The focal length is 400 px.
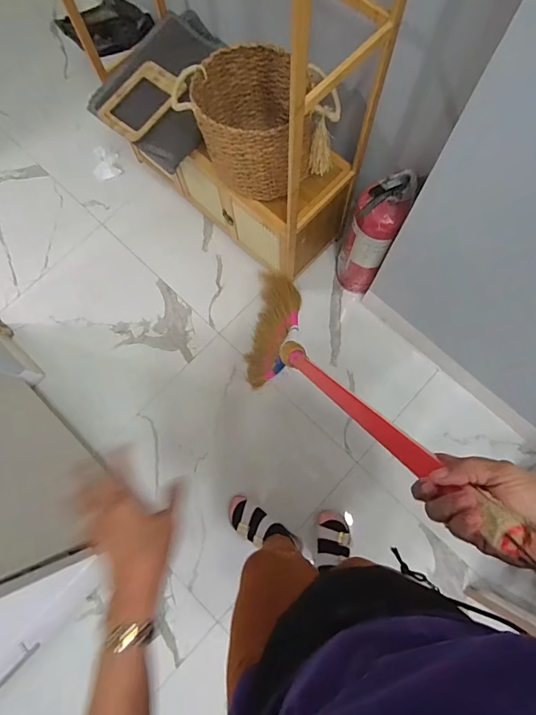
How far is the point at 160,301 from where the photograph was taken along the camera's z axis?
1359mm

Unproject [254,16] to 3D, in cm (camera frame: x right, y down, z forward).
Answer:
(-3.6, -89.1, 105.4)

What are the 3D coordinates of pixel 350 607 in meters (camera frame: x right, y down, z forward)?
(0.079, 0.239, 0.386)

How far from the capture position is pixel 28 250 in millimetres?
1416

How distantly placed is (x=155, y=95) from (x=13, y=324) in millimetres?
835

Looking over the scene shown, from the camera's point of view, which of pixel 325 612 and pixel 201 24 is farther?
pixel 201 24

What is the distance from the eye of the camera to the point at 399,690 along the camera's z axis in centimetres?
22.4

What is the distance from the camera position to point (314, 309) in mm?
1382

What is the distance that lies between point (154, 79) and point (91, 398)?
3.112 ft

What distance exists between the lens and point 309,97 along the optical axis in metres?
0.706

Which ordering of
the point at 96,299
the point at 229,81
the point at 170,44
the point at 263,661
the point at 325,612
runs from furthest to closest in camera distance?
the point at 96,299, the point at 170,44, the point at 229,81, the point at 263,661, the point at 325,612

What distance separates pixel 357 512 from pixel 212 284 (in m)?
0.880

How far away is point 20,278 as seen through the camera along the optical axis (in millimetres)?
1378

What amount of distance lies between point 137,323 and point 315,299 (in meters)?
0.605

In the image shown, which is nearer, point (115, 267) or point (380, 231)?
point (380, 231)

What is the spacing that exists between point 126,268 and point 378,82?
0.949 meters

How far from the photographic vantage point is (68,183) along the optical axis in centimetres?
147.9

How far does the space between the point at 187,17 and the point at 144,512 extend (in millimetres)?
1360

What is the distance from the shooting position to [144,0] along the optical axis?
1.314 m

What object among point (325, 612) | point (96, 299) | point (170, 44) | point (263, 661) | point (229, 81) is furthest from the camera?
point (96, 299)

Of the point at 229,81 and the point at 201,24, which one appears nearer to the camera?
the point at 229,81

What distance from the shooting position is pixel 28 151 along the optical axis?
149.9 centimetres

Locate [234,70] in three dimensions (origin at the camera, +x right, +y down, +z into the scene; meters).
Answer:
(-0.081, -0.688, 0.969)
